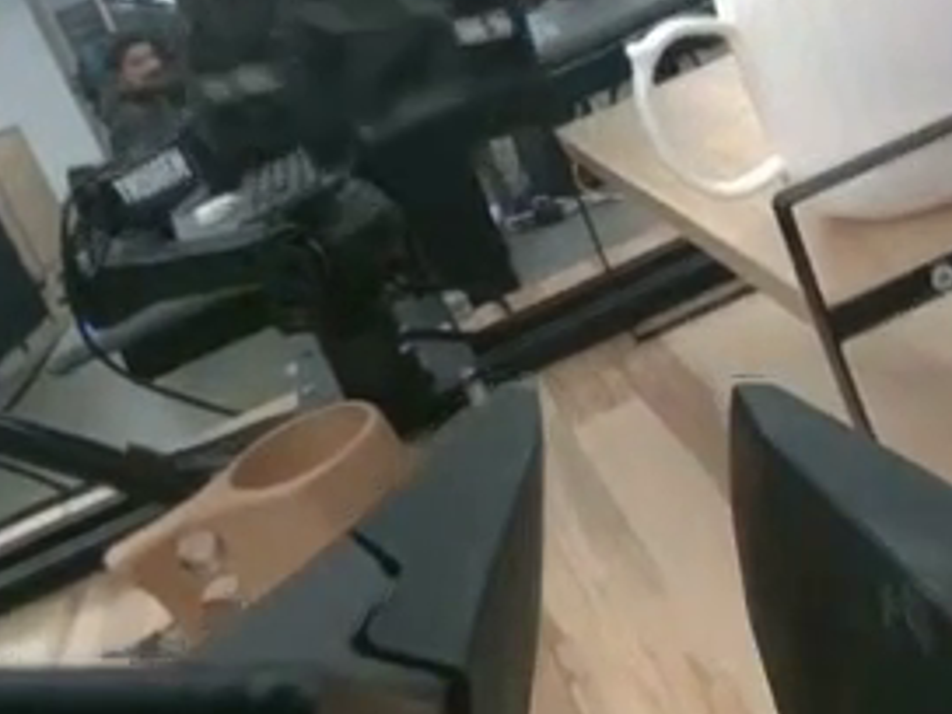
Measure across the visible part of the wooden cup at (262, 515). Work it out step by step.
Physical size ~ 14.3 cm
Edge pixels: (155, 594), (387, 425)
Apparent size = sqrt((387 - 155)**2 + (594 - 425)**2) = 287 px
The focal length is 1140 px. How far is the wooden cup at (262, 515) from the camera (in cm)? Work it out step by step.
Distance from the camera = focal length * physical size / apparent size = 1140 * 14.3 / 287 = 56.8 cm
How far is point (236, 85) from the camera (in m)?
0.581
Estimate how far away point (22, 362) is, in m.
3.890
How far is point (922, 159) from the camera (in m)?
0.328
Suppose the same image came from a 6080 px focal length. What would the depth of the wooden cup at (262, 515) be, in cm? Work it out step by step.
Distance from the camera = focal length * physical size / apparent size = 6080 * 14.3 / 287 = 302.9 cm
